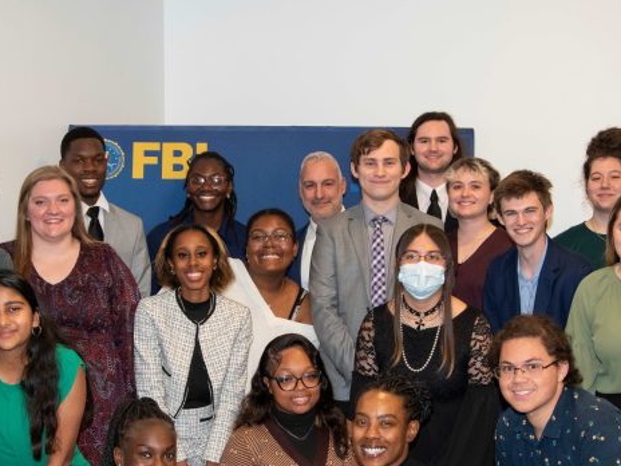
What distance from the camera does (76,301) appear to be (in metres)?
4.10

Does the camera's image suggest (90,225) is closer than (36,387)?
No

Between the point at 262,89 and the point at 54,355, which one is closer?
the point at 54,355

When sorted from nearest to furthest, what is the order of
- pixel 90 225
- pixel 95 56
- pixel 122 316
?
1. pixel 122 316
2. pixel 90 225
3. pixel 95 56

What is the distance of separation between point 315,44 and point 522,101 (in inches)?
54.8

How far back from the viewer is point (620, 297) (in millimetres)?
3859

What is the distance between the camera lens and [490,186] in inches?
181

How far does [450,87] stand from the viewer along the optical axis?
6.66 metres

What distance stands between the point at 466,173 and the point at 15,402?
6.72ft

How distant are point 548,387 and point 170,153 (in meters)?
3.11

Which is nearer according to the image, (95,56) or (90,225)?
(90,225)

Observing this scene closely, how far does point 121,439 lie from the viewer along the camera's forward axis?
341cm

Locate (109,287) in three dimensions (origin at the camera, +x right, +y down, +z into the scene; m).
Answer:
(-0.79, 0.21, 4.20)

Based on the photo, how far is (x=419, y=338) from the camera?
390cm

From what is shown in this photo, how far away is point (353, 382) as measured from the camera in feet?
13.0

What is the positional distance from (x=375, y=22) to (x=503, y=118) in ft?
3.39

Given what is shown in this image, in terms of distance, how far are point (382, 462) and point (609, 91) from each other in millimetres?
3692

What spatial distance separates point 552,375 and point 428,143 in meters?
2.04

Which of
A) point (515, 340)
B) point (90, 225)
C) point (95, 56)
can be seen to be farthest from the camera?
point (95, 56)

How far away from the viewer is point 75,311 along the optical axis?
4.10 metres

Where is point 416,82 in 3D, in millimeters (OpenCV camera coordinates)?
(661, -936, 6732)

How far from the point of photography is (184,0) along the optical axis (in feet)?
24.0

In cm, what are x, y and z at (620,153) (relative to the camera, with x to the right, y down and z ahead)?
(136, -35, 476)
